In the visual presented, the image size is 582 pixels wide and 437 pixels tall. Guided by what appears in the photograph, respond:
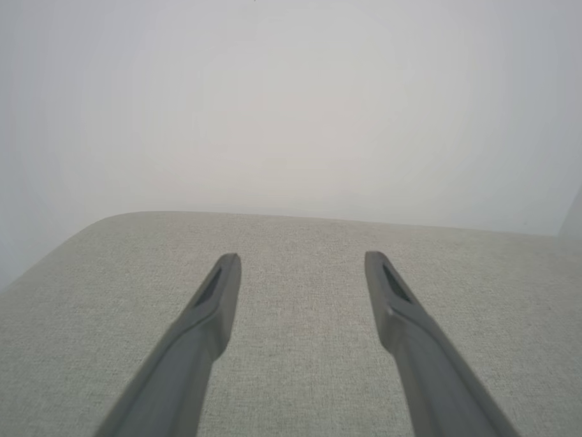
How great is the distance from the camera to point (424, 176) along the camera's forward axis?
698 mm

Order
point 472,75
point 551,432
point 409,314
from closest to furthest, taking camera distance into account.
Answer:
point 409,314, point 551,432, point 472,75

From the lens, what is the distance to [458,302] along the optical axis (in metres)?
0.329

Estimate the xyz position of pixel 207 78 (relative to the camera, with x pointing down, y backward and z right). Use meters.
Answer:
(-0.274, -0.630, -0.163)

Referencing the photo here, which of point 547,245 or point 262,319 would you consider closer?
point 262,319

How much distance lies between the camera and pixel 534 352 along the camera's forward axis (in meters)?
0.270

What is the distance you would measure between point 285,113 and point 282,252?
0.357 m

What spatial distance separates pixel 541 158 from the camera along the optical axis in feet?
2.201

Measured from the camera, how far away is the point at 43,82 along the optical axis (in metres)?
0.643

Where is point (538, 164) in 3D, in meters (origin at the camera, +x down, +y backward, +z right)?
(-0.126, -0.677, 0.570)

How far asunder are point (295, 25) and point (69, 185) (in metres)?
0.606

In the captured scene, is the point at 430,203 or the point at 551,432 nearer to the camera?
the point at 551,432

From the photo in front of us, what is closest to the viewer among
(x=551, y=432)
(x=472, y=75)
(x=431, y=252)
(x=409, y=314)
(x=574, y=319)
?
(x=409, y=314)

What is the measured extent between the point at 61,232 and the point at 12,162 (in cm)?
18.4

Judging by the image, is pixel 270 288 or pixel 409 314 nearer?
pixel 409 314

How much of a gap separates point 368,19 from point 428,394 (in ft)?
2.180

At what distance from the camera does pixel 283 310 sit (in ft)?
1.022

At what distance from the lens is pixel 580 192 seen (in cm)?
70.3

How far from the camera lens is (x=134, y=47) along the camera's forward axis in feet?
1.998

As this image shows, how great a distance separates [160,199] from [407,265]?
579 mm

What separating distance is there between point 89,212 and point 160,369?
0.828 m

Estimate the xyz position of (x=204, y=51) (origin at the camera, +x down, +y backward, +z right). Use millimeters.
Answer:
(-317, -609, -162)

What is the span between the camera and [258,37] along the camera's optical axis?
1.948ft
